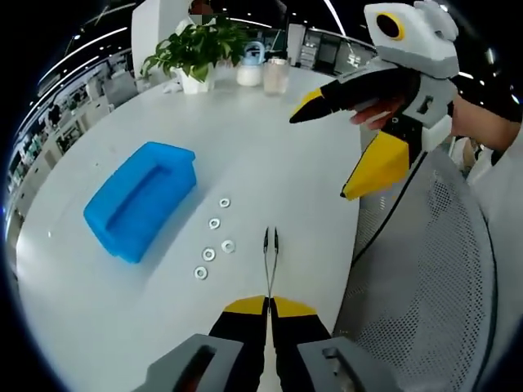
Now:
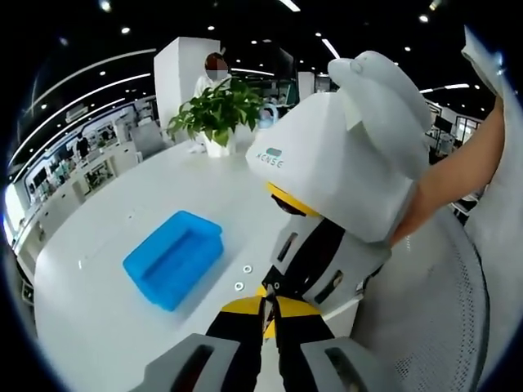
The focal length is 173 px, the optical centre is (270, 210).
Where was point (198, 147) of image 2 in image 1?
[174, 86]
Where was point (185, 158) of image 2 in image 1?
[159, 98]
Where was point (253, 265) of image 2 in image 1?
[231, 198]
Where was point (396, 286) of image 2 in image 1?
[391, 234]
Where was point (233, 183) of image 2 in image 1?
[210, 115]
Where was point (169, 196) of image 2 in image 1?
[139, 135]
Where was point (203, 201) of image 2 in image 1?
[176, 134]
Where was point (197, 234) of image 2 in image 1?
[167, 167]
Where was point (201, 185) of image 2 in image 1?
[174, 120]
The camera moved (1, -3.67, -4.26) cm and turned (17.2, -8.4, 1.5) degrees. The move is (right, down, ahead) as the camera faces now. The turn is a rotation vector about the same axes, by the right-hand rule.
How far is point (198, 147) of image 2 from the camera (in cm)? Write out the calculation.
Match in image 1: (174, 86)
Lens distortion: too large to triangulate
Estimated depth ≈ 76.7 cm
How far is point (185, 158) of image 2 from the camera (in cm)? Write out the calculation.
Match in image 1: (159, 98)
Lens distortion: too large to triangulate
Estimated depth ≈ 72.3 cm
